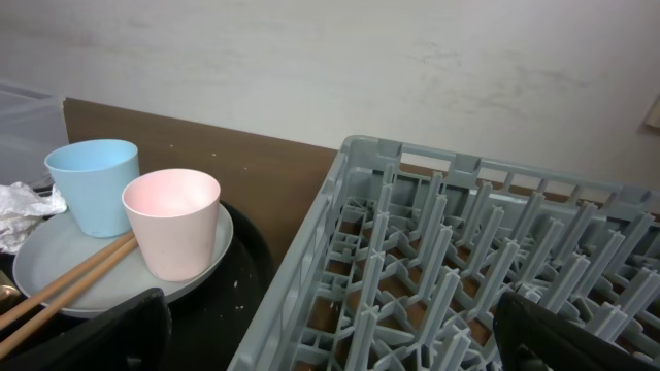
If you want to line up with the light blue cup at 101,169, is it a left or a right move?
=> left
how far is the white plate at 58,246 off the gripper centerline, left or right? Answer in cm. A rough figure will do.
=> 26 to the left
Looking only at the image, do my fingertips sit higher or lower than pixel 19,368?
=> higher
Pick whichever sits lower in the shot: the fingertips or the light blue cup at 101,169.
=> the fingertips
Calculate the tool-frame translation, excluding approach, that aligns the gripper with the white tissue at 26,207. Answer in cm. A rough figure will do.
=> 29 to the left, 8 down
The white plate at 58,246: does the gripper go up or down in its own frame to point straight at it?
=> down
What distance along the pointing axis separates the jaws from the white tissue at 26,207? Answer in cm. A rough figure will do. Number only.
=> 21
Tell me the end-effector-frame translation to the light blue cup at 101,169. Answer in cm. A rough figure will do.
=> 21 to the left, 4 down, 21 forward
